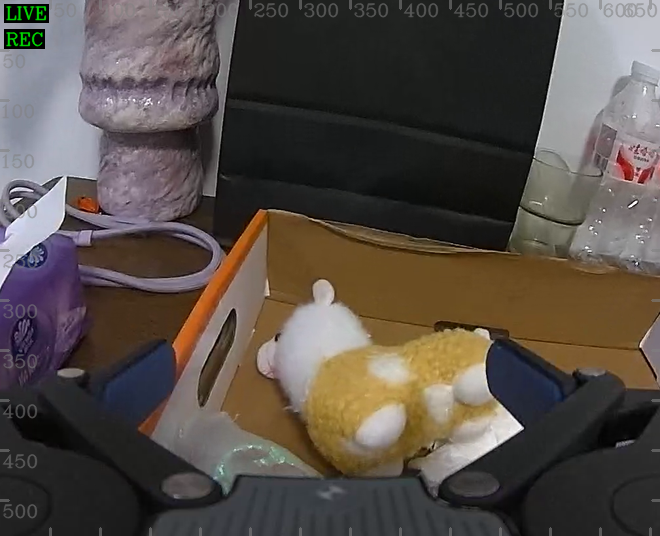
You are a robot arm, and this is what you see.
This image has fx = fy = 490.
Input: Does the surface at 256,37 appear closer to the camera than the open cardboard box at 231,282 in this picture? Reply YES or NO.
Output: NO.
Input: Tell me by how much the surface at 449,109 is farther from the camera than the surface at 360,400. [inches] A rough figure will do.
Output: 6
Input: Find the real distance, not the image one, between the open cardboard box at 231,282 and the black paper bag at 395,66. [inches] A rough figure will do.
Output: 8
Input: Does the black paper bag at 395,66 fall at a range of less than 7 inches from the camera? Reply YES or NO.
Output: NO.
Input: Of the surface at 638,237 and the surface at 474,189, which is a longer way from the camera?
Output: surface at 638,237
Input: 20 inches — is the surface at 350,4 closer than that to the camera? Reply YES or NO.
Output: YES.
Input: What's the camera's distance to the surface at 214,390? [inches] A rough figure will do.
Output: 10
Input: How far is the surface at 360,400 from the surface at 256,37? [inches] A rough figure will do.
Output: 11
